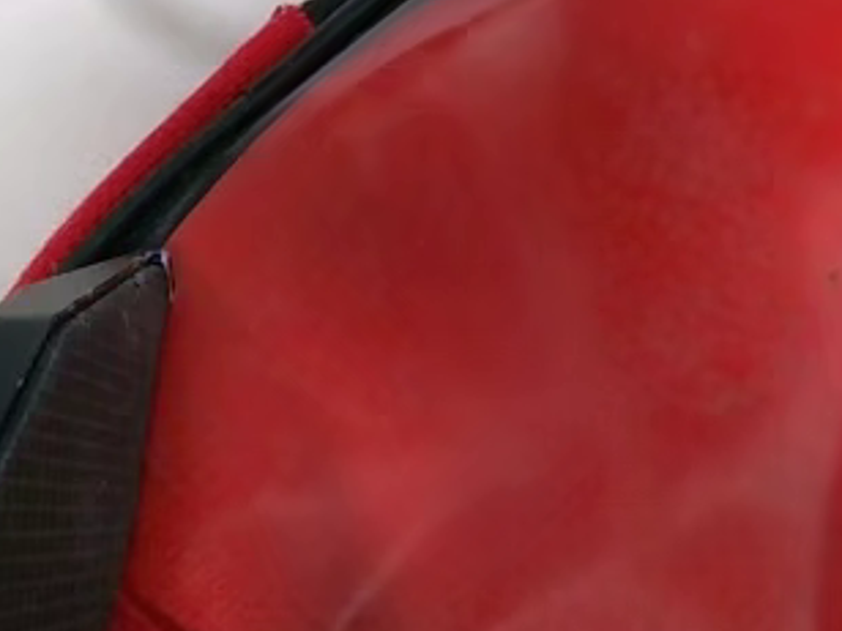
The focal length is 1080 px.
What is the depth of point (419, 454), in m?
0.10
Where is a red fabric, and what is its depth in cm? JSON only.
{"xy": [280, 34], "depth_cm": 11.7}
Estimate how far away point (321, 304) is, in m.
0.10
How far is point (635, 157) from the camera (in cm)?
11.3
